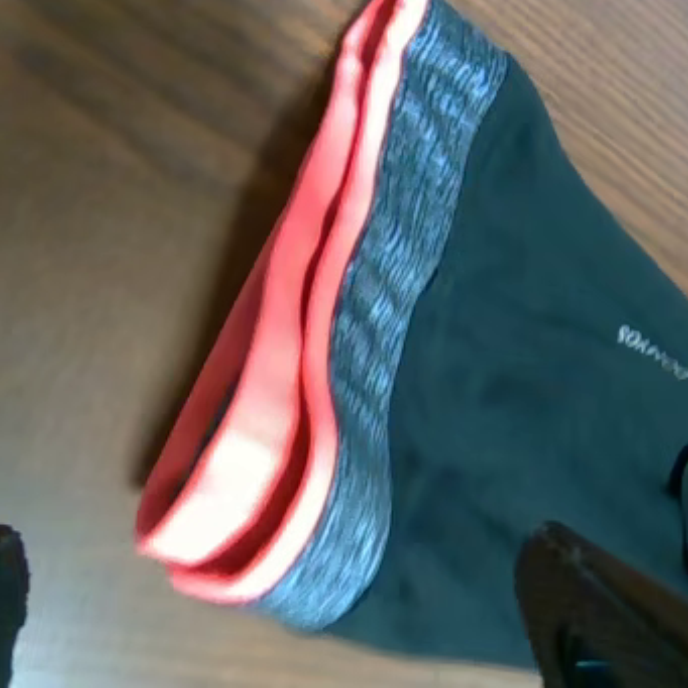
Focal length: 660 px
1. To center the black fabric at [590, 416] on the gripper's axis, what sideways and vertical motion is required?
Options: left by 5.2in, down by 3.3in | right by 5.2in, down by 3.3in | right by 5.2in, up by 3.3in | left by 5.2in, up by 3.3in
right by 5.2in, down by 3.3in
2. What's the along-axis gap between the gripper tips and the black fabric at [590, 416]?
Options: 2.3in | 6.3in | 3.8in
6.3in
